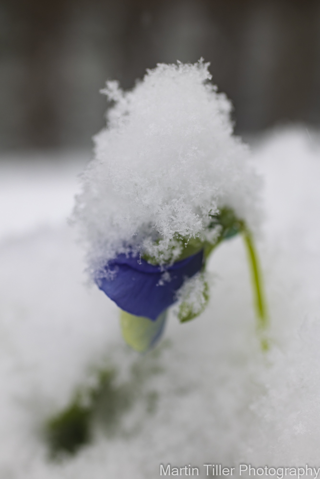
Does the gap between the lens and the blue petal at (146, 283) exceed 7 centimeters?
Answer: yes
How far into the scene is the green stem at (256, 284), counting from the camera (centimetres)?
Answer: 11.0 centimeters
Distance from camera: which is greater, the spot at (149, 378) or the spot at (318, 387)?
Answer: the spot at (149, 378)
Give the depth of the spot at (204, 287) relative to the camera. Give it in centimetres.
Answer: 9.1 centimeters
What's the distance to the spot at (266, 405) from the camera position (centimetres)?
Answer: 8.8 centimeters
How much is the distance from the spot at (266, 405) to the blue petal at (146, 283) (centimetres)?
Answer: 2.7 centimeters
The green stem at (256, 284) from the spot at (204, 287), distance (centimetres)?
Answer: 2.2 centimeters
